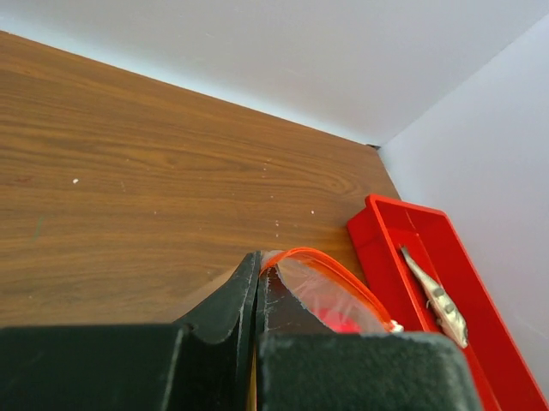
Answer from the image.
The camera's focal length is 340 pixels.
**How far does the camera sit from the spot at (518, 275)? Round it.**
Approximately 69cm

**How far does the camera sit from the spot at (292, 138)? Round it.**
Approximately 67cm

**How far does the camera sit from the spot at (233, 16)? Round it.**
Approximately 49cm

